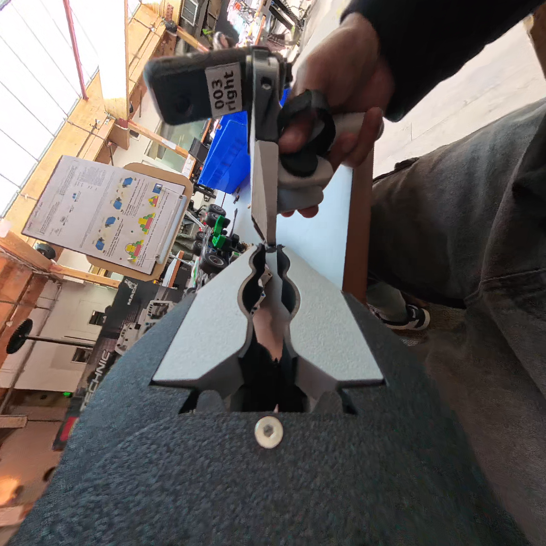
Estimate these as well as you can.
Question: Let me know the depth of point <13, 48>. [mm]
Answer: Along the camera's viewing axis, point <13, 48> is 4455 millimetres out.

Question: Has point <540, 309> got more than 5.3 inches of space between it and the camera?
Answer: Yes.

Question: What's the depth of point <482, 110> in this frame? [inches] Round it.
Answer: Along the camera's viewing axis, point <482, 110> is 34 inches out.

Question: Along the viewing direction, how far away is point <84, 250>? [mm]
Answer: In camera coordinates, point <84, 250> has a depth of 670 millimetres.

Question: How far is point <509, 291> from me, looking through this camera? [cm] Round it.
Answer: From the lens, point <509, 291> is about 19 centimetres away.

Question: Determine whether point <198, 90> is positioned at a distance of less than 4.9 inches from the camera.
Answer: No.

